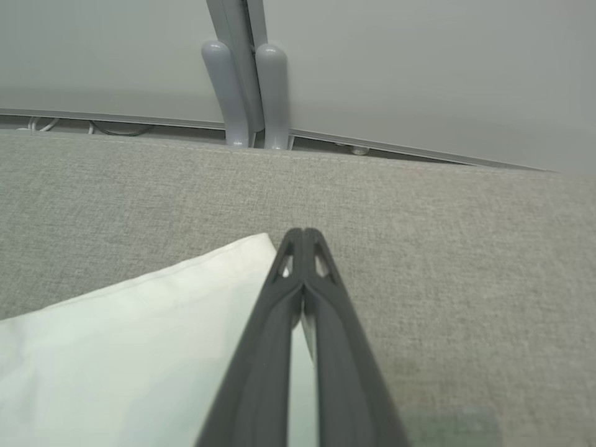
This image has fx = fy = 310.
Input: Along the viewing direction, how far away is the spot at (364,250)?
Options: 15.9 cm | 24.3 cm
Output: 15.9 cm
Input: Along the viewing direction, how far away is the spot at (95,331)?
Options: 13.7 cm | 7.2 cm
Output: 13.7 cm
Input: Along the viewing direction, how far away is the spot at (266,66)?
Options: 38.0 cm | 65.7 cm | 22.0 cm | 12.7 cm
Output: 38.0 cm
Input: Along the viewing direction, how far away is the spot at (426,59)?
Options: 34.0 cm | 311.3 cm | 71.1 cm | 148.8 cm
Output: 34.0 cm
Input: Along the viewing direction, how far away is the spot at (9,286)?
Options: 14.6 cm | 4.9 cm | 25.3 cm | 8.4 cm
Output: 14.6 cm
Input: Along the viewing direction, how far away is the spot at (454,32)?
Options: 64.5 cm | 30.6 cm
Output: 30.6 cm
